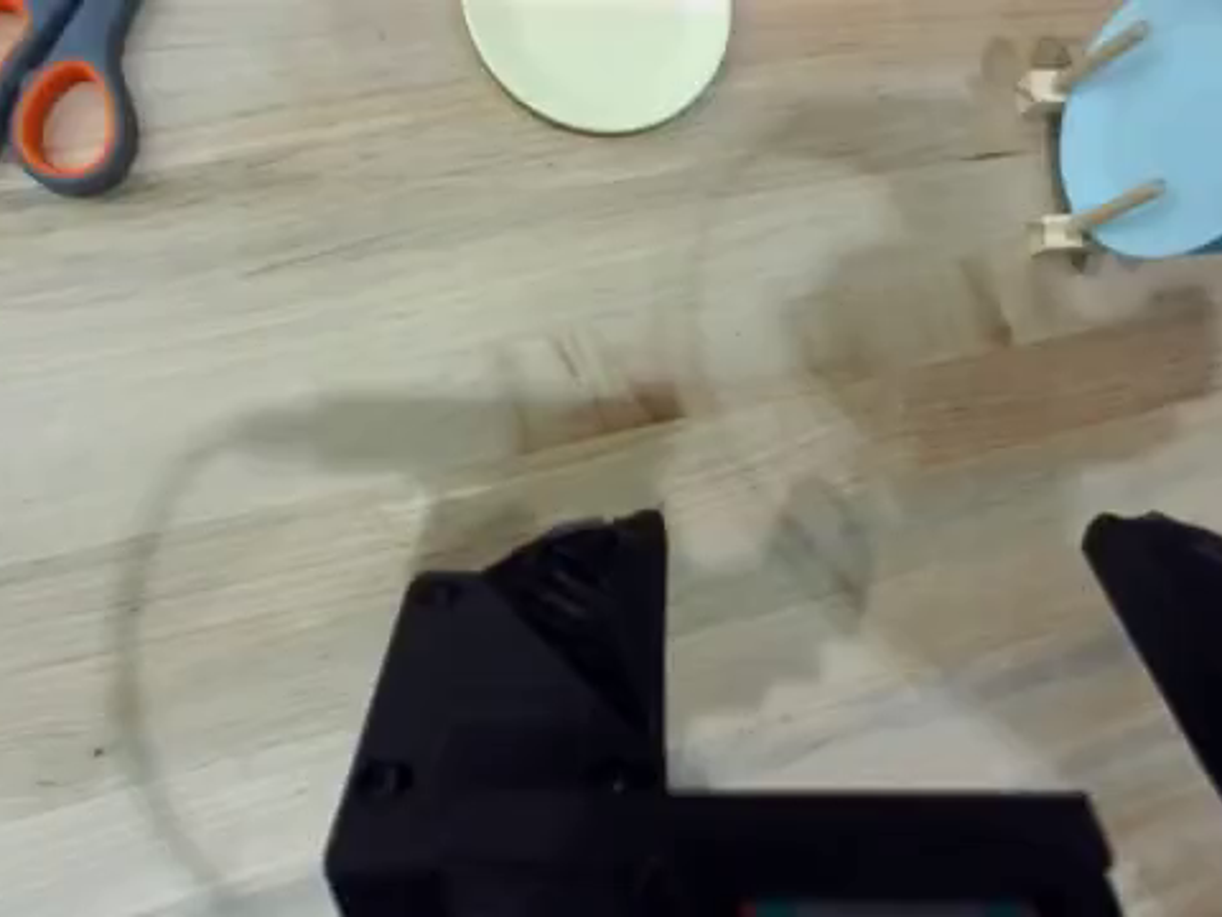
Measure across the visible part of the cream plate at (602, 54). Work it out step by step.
Real size ≈ 10.0 cm
Edge pixels: (484, 67), (719, 67)
Size in pixels = 719 − 484 = 235 px
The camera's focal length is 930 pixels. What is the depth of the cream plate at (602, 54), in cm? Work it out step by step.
Distance from the camera = focal length × real size ÷ size in pixels = 930 × 10.0 ÷ 235 = 39.6 cm
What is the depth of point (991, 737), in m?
0.430
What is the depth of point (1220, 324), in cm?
46.6
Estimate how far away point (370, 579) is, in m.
0.371
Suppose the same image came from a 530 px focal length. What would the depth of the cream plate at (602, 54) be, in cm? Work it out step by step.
Distance from the camera = focal length × real size ÷ size in pixels = 530 × 10.0 ÷ 235 = 22.6 cm
